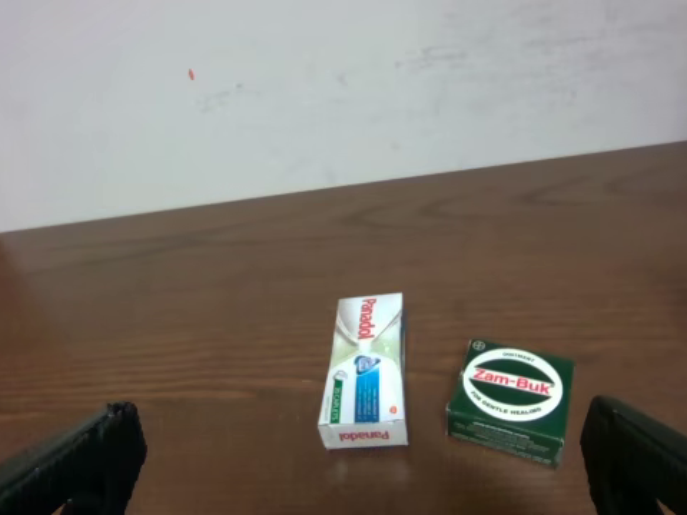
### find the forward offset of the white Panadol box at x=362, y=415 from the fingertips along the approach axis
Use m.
0.130 m

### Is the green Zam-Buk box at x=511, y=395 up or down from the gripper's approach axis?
down

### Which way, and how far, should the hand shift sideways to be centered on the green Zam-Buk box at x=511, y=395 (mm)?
right 93 mm

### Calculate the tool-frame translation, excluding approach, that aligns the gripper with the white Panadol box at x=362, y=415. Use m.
right 0.008 m / down 0.127 m

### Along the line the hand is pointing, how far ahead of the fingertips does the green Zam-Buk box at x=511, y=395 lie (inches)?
5.2 in

